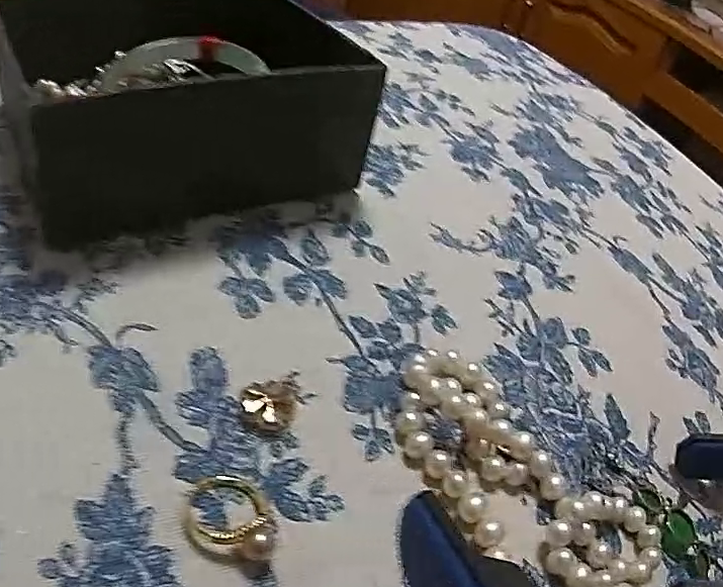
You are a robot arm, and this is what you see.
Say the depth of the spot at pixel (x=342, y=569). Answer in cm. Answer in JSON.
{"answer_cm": 14.0}

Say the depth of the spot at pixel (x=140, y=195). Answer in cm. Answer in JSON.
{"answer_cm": 19.6}

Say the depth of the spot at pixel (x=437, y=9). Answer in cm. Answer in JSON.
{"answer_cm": 162.9}

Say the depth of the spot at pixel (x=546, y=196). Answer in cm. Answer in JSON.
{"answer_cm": 29.8}

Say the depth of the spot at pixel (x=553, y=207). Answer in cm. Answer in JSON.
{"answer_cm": 29.1}

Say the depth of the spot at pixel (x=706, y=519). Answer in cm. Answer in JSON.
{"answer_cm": 18.1}

